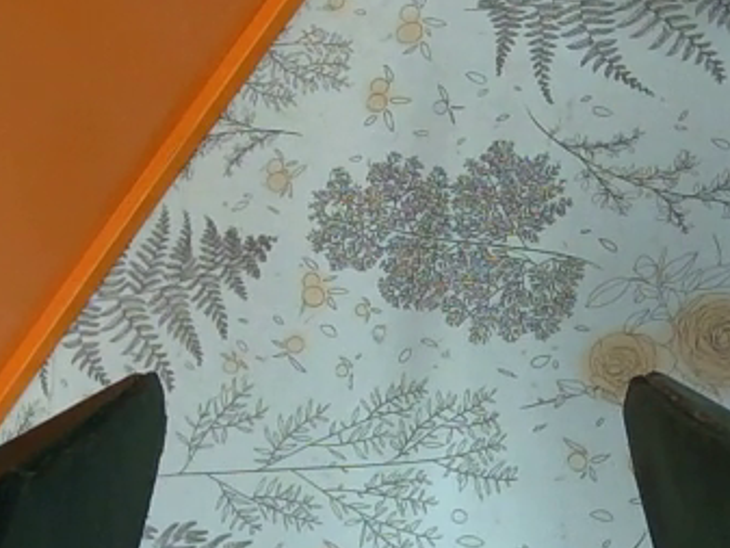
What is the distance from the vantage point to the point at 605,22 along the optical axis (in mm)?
371

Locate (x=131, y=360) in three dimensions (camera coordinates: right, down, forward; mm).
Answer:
(-115, 43, 421)

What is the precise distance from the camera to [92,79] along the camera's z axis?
0.358 meters

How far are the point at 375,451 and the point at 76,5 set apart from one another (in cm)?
21.9

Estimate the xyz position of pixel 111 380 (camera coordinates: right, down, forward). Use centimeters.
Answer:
(-12.5, 5.2, 42.2)

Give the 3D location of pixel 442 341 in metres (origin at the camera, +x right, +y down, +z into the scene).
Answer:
(0.034, 0.029, 0.371)

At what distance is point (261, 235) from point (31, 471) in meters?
0.313

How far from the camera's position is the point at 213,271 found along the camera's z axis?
414 millimetres

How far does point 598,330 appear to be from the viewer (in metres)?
0.350

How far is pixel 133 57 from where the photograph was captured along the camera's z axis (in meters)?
0.369

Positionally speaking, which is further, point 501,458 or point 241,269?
point 241,269

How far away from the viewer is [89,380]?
0.426 meters

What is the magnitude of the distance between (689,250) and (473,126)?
0.359 ft

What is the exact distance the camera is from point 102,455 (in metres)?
0.119

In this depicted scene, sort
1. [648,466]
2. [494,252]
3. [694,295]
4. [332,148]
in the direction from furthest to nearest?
[332,148]
[494,252]
[694,295]
[648,466]

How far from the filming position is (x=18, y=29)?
315 millimetres

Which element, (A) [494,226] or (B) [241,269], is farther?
(B) [241,269]

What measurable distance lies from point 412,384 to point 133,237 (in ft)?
0.535

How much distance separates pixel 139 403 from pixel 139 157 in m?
0.298

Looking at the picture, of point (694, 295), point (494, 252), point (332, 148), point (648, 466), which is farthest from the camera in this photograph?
point (332, 148)

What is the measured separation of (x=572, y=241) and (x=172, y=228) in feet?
0.642

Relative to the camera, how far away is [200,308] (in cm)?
41.3

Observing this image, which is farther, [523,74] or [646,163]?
[523,74]
